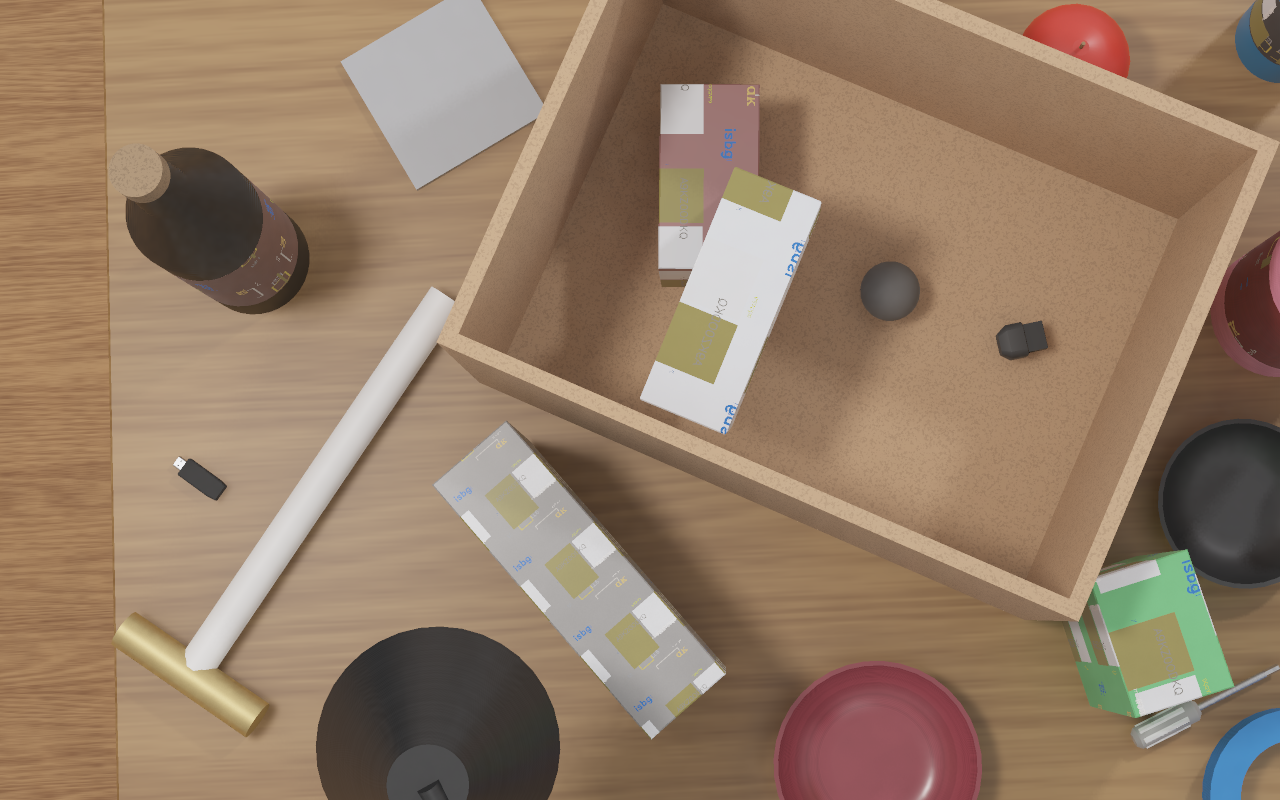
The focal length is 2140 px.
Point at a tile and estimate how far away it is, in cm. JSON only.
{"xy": [443, 88], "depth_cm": 147.3}
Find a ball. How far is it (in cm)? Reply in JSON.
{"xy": [890, 291], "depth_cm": 141.0}
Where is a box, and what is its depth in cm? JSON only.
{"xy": [1147, 637], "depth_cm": 126.8}
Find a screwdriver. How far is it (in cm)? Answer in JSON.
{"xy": [1185, 714], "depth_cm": 140.2}
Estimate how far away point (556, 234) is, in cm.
144.6
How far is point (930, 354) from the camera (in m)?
1.444
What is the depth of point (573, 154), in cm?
137.2
